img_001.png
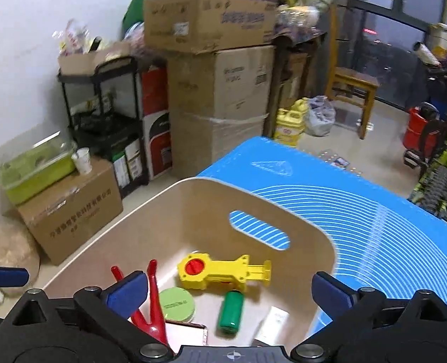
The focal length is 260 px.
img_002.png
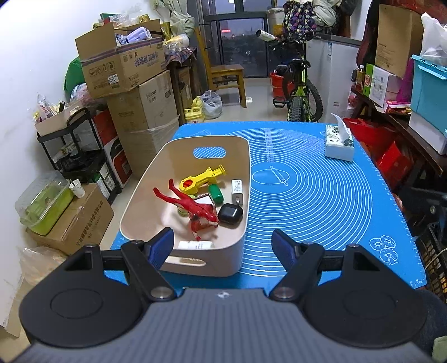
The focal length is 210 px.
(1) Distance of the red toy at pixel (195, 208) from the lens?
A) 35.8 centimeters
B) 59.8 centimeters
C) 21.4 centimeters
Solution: A
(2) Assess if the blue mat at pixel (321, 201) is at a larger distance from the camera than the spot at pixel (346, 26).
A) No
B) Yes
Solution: A
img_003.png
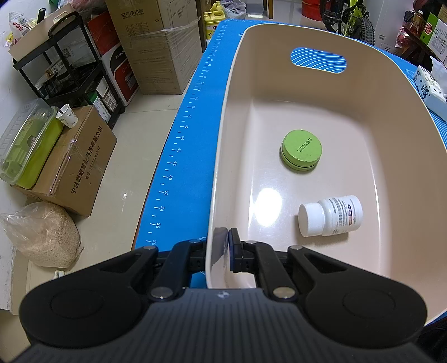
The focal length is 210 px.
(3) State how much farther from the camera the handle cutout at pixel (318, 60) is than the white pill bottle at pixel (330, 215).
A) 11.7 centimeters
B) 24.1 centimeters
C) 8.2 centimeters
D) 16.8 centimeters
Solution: D
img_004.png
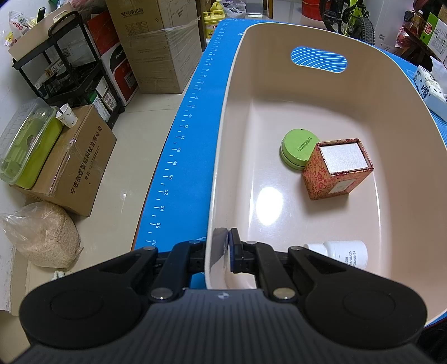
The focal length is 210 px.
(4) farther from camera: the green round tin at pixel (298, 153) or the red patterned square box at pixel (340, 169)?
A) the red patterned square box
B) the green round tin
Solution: B
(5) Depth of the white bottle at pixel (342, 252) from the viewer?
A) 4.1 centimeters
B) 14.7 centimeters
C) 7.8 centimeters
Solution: B
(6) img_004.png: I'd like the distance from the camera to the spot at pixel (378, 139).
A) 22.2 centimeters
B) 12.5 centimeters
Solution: A
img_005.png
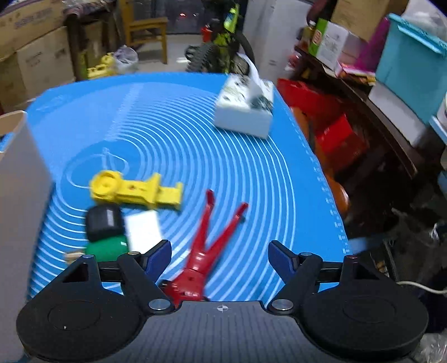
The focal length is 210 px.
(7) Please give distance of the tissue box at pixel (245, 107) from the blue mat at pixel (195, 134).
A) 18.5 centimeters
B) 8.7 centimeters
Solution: B
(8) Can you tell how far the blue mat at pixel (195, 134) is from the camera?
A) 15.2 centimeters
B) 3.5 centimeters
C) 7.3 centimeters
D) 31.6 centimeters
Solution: D
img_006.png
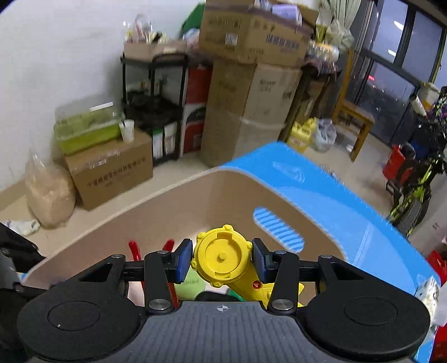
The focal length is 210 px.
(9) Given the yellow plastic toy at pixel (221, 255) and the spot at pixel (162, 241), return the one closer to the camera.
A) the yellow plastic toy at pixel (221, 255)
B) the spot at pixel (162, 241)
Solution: A
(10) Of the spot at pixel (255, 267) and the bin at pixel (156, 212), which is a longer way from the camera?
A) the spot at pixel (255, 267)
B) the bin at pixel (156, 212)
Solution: B
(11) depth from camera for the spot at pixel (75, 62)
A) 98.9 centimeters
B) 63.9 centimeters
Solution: B
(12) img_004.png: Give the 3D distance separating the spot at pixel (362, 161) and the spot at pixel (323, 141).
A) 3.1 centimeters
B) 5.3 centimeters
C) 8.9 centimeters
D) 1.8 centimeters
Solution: C
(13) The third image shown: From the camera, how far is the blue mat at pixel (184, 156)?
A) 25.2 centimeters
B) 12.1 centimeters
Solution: A
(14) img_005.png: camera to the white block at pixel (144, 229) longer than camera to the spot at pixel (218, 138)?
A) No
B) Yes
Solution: A
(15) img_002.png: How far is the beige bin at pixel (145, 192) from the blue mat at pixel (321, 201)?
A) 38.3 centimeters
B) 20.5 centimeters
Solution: A
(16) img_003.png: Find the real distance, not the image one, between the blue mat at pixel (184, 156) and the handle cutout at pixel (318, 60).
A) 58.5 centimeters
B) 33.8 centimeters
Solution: B
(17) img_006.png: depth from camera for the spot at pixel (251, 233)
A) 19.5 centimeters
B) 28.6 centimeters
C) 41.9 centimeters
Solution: B
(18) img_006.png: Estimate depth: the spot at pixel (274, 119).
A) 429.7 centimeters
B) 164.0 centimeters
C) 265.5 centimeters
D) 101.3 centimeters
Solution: D
